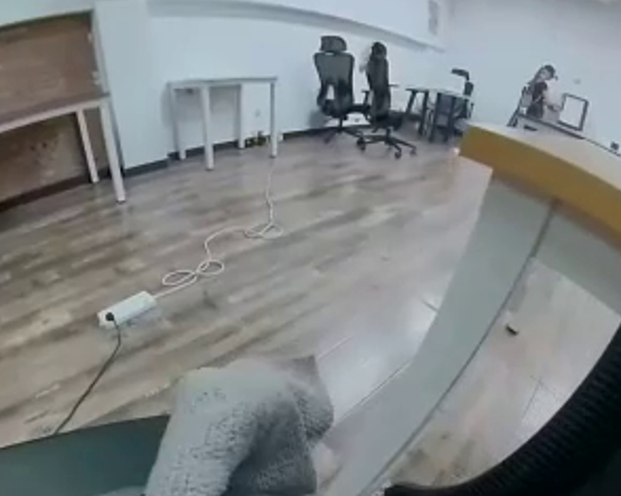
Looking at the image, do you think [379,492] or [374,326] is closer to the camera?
[379,492]

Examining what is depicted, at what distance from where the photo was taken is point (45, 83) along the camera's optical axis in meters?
1.792

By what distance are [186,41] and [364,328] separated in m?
2.702

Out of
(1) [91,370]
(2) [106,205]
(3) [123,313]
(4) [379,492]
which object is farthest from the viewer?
(2) [106,205]

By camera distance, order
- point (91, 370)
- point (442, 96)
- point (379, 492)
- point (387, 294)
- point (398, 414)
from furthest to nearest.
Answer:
point (442, 96)
point (387, 294)
point (91, 370)
point (379, 492)
point (398, 414)

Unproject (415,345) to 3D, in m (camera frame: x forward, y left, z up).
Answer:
(1.097, -0.365, -0.311)

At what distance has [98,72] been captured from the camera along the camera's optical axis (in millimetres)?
2066

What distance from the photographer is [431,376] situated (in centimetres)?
32.1

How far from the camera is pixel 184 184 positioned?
2.261 m

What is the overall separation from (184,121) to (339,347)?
8.229 feet

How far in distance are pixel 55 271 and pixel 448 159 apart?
3935mm

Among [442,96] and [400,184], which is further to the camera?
[442,96]

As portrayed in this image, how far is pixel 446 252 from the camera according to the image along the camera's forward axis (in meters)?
1.744

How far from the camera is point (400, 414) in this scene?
36.0 cm

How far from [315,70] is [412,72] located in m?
1.988

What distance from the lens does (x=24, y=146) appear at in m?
1.794

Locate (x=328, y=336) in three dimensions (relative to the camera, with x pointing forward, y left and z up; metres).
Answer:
(1.072, -0.068, -0.290)

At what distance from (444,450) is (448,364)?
652mm

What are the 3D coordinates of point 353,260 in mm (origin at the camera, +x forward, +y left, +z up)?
(1532, -197, -55)

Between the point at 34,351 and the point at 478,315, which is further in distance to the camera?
the point at 34,351

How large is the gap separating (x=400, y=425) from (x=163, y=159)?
112.17 inches

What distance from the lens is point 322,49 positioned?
11.316 feet

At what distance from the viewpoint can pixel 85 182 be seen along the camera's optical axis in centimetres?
227.7
